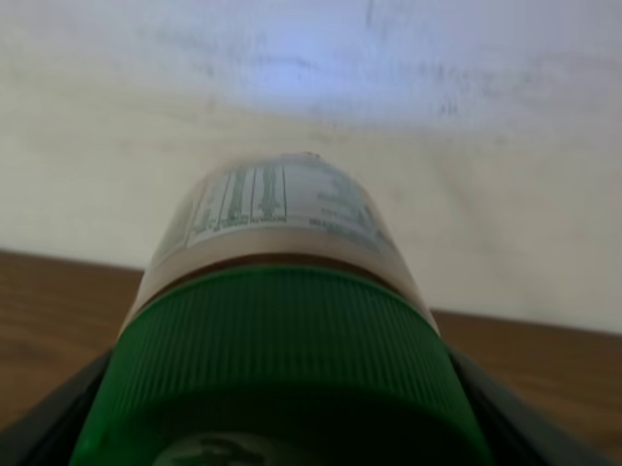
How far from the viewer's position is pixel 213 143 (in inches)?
7.84

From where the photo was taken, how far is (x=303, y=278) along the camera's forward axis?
0.061 metres

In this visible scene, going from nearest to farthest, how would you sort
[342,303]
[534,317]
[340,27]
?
[342,303], [340,27], [534,317]

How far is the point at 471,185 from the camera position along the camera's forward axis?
0.699 ft

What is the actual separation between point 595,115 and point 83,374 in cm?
21.2

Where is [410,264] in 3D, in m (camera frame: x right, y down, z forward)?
(0.057, 0.018, 0.250)

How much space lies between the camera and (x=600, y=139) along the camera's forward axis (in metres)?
0.196

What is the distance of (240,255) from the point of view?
0.064 meters

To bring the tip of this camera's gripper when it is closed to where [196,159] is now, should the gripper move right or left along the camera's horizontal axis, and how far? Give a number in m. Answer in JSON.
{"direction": "left", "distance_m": 0.048}

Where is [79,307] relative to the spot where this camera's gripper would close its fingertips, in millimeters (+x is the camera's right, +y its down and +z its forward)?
(-122, 8, 133)

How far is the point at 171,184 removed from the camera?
8.46 inches

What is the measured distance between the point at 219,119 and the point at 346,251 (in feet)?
0.463

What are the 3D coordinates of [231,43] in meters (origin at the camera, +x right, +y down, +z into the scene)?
(-0.033, -0.077, 0.168)

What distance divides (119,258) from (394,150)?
0.575ft

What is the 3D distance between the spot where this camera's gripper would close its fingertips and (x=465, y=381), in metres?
0.041

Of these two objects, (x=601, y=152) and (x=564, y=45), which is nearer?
(x=564, y=45)

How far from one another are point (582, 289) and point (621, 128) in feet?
0.350

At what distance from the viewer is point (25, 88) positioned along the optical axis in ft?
0.594

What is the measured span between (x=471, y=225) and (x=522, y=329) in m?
0.092

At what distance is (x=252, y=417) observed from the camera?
0.050m

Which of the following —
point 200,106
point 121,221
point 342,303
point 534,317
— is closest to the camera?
point 342,303

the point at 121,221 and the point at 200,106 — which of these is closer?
the point at 200,106

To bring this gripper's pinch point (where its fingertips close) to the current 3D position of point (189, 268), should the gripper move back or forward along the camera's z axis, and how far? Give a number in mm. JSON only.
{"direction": "back", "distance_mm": 29}

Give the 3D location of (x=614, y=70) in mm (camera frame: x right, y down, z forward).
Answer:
(119, -64, 175)

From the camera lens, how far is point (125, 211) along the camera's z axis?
22.9cm

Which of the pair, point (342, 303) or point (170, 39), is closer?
point (342, 303)

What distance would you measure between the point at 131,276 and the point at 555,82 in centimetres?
23.7
